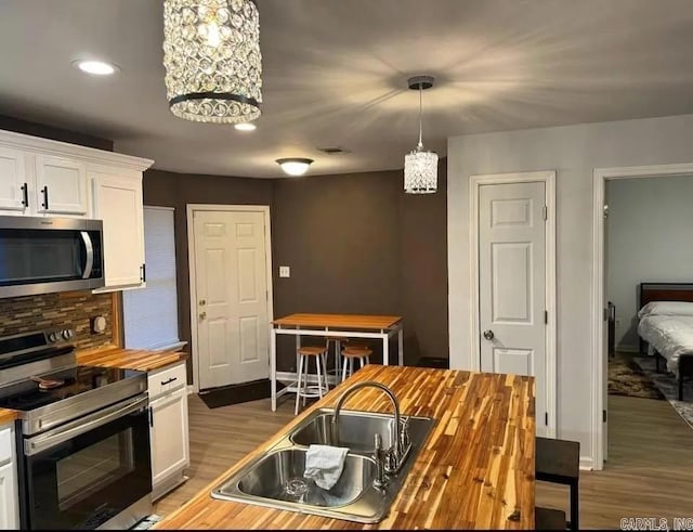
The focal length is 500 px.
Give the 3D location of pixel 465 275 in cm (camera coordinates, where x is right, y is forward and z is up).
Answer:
(87, 368, -7)

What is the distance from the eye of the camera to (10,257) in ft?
8.00

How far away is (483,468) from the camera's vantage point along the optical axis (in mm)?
1506

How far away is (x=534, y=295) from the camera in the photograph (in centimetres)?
354

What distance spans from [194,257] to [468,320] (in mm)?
3106

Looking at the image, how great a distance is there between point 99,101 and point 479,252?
8.48 feet

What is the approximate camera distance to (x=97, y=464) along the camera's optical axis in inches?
101

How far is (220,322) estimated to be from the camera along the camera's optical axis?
5609 millimetres

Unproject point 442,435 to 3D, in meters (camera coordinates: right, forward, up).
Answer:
(0.34, 1.80, -0.61)

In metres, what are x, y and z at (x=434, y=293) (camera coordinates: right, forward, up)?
(0.92, 5.24, -0.28)

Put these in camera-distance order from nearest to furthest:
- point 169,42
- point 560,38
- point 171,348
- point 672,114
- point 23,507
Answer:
point 169,42
point 560,38
point 23,507
point 672,114
point 171,348

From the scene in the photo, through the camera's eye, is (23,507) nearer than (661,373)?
Yes

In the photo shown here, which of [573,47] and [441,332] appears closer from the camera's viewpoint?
[573,47]

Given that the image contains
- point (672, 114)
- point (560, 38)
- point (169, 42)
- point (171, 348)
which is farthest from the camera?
point (171, 348)

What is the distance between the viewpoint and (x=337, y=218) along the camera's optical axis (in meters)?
5.69

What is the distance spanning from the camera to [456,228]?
3689mm

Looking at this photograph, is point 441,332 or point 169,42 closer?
point 169,42

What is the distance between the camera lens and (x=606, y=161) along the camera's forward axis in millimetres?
3350

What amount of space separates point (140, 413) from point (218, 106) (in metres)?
2.23

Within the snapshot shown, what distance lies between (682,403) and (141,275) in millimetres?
4953

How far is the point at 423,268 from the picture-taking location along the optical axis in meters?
5.29

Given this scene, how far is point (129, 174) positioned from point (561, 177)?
290cm

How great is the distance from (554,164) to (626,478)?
84.5 inches
